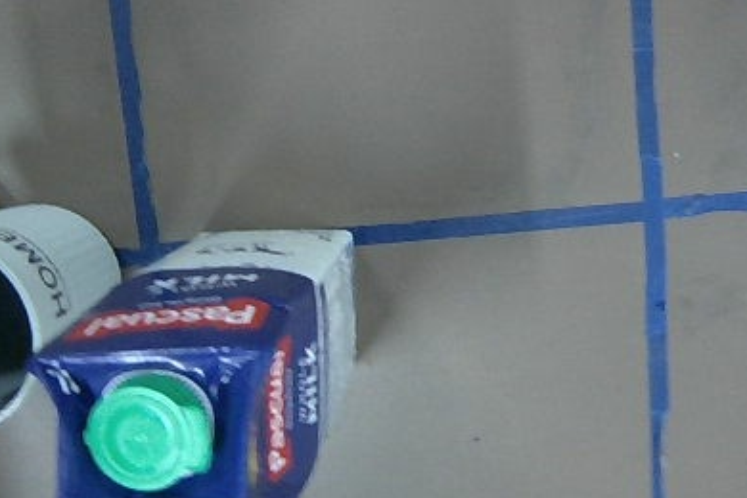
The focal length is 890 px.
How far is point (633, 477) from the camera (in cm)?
45.4
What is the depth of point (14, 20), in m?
0.420
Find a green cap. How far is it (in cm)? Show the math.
Location: (152, 424)
Edges: (94, 456), (207, 406)
Size in the image = √((207 − 94)² + (456 − 406)²) = 124 px
Actual size ≈ 3.5 cm
Depth = focal length × actual size / size in the image = 890 × 3.5 / 124 = 25.1 cm
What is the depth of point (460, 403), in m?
0.448
